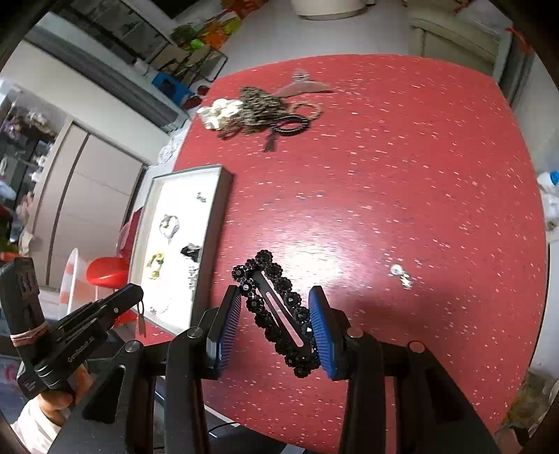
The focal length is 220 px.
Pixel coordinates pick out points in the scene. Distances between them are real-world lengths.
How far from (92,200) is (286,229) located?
61.35 inches

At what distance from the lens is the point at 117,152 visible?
1.21m

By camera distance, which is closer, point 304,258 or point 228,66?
point 304,258

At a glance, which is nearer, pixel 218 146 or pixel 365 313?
pixel 365 313

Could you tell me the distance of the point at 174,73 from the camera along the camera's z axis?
1385 mm

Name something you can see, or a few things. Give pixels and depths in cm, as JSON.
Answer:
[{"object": "black beaded hair clip", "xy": [279, 310], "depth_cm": 12.1}, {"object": "red table", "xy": [401, 181], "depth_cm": 24.7}]

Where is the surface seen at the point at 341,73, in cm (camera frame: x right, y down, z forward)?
(13.7, -33.4, 32.5)

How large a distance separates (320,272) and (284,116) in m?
0.26

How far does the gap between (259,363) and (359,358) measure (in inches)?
10.01

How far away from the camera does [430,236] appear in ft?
0.72

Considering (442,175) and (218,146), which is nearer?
(442,175)

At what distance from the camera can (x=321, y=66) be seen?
0.35 m

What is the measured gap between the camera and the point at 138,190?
1.50m

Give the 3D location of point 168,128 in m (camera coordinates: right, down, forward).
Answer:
(-0.869, -0.910, 1.459)

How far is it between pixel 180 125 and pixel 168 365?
1837 millimetres

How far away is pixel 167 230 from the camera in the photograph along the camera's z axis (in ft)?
1.30

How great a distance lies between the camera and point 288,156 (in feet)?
1.07

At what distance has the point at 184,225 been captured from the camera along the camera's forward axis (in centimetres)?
37.7
